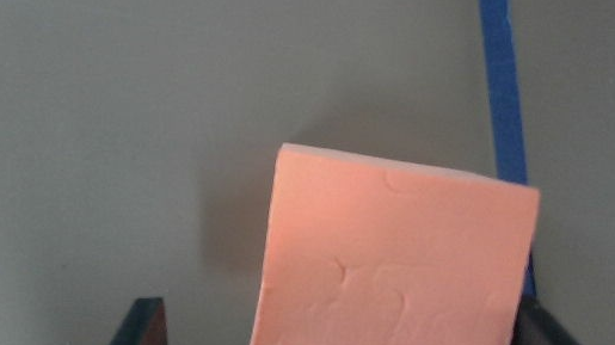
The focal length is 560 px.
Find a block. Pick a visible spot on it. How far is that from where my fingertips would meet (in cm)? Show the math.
Where the fingertips would meet: pixel (333, 313), depth ≈ 15.9 cm
Block: pixel (391, 300), depth ≈ 13.1 cm
Forward = object depth − fingertip depth = 13.1 − 15.9 = -2.8 cm
Right of the fingertips ≈ 1.2 cm
Down from the fingertips ≈ -1.0 cm
Distance = √(forward² + right² + down²) = √((-2.8)² + 1.2² + (-1.0)²) = 3.2 cm
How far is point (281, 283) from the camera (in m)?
0.13
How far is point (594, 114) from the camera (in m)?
0.19
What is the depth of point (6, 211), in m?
0.19
